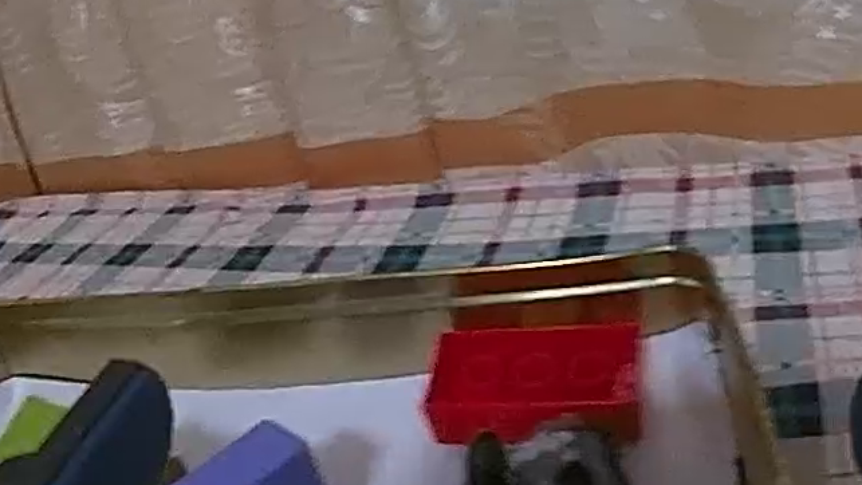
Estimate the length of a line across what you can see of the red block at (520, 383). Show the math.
Physical size ≈ 6.2 cm
Opposite edges: (427, 386), (636, 381)
Size in the image = √((636 − 427)² + (386 − 381)²) = 209 px
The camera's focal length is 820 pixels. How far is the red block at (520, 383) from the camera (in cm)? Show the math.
Distance = focal length × physical size / size in the image = 820 × 6.2 / 209 = 24.3 cm
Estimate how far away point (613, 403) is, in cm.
21.5
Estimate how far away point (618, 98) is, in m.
0.43
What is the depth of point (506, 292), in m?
0.26
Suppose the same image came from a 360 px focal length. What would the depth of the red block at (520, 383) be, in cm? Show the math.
Distance = focal length × physical size / size in the image = 360 × 6.2 / 209 = 10.7 cm
